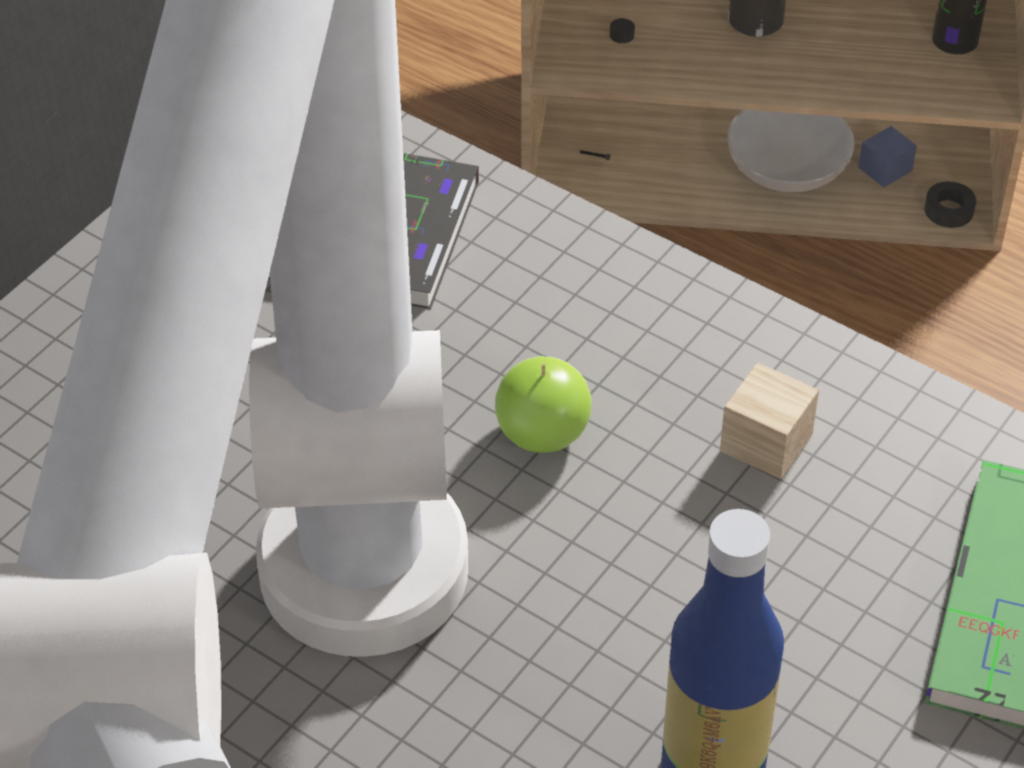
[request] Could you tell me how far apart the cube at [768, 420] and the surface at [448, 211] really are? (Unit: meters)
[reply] 0.30
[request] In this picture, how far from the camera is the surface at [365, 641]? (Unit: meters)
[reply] 1.35
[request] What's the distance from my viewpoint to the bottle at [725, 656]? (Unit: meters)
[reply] 1.18
